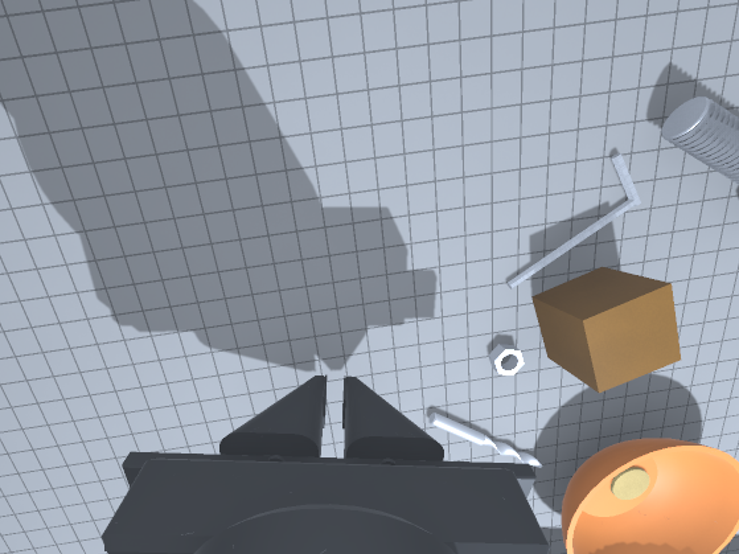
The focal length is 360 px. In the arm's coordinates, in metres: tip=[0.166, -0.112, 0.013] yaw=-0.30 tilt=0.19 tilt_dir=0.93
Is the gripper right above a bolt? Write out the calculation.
Bolt: at (723, 147)
Going straight down, the gripper lands at: (333, 374)
Offset right in the picture: about 0.141 m
Offset up in the picture: about 0.103 m
Picture right, in the arm's axes = (cos(yaw), sin(yaw)) = (cos(-0.30), sin(-0.30)) = (0.955, -0.296)
Picture up, in the arm's axes = (-sin(yaw), cos(yaw)) = (0.296, 0.955)
Move = offset right * picture right + offset up * picture up = 0.141 * (0.955, -0.296) + 0.103 * (0.296, 0.955) = (0.165, 0.057) m
New position = tip + move = (0.166, -0.112) + (0.165, 0.057) = (0.331, -0.055) m
Length of the move = sqrt(0.165^2 + 0.057^2) = 0.175 m
Lined up (within 0.02 m)? 0.175 >= 0.02, so no
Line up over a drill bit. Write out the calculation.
Drill bit: at (480, 438)
Going straight down, the gripper lands at: (333, 374)
Offset right in the picture: about 0.076 m
Offset up in the picture: about -0.033 m
Picture right, in the arm's axes = (cos(yaw), sin(yaw)) = (cos(-0.30), sin(-0.30)) = (0.955, -0.296)
Picture up, in the arm's axes = (-sin(yaw), cos(yaw)) = (0.296, 0.955)
Move = offset right * picture right + offset up * picture up = 0.076 * (0.955, -0.296) + (-0.033) * (0.296, 0.955) = (0.063, -0.054) m
New position = tip + move = (0.166, -0.112) + (0.063, -0.054) = (0.229, -0.166) m
Length of the move = sqrt(0.063^2 + (-0.054)^2) = 0.083 m
Lined up before moving (within 0.02 m)? 0.083 >= 0.02, so no
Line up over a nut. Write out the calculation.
Nut: at (510, 364)
Going straight down, the gripper lands at: (333, 374)
Offset right in the picture: about 0.086 m
Offset up in the picture: about 0.008 m
Picture right, in the arm's axes = (cos(yaw), sin(yaw)) = (cos(-0.30), sin(-0.30)) = (0.955, -0.296)
Picture up, in the arm's axes = (-sin(yaw), cos(yaw)) = (0.296, 0.955)
Move = offset right * picture right + offset up * picture up = 0.086 * (0.955, -0.296) + 0.008 * (0.296, 0.955) = (0.084, -0.018) m
New position = tip + move = (0.166, -0.112) + (0.084, -0.018) = (0.250, -0.130) m
Length of the move = sqrt(0.084^2 + (-0.018)^2) = 0.086 m
Lined up before moving (within 0.02 m)? 0.086 >= 0.02, so no
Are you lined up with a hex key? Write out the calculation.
Hex key: at (594, 228)
Going straight down, the gripper lands at: (333, 374)
Offset right in the picture: about 0.110 m
Offset up in the picture: about 0.072 m
Picture right, in the arm's axes = (cos(yaw), sin(yaw)) = (cos(-0.30), sin(-0.30)) = (0.955, -0.296)
Picture up, in the arm's axes = (-sin(yaw), cos(yaw)) = (0.296, 0.955)
Move = offset right * picture right + offset up * picture up = 0.110 * (0.955, -0.296) + 0.072 * (0.296, 0.955) = (0.126, 0.036) m
New position = tip + move = (0.166, -0.112) + (0.126, 0.036) = (0.292, -0.076) m
Length of the move = sqrt(0.126^2 + 0.036^2) = 0.131 m
Lined up (within 0.02 m)? 0.131 >= 0.02, so no
